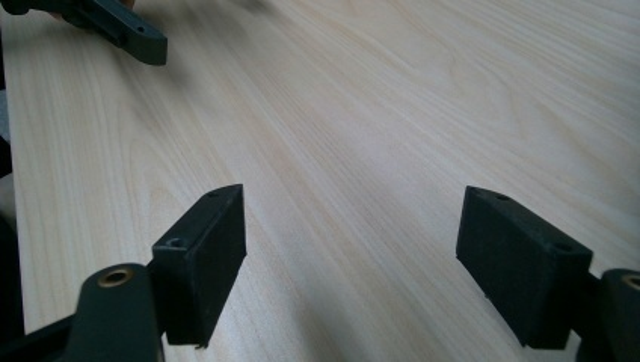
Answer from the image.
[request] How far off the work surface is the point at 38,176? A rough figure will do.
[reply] Its height is 0 inches.
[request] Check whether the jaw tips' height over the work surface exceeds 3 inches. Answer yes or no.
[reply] no
